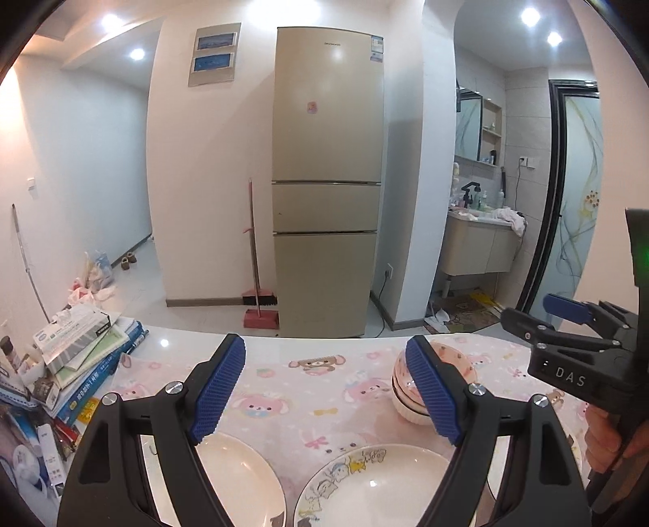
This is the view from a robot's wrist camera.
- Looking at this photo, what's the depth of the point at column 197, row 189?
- Maybe 1432 mm.
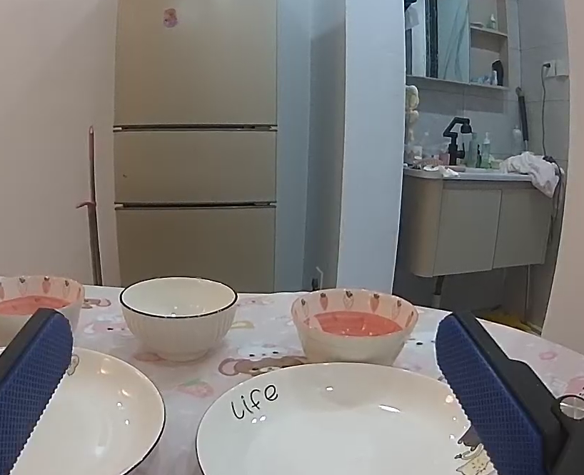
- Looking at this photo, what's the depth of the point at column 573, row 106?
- Maybe 532 mm.
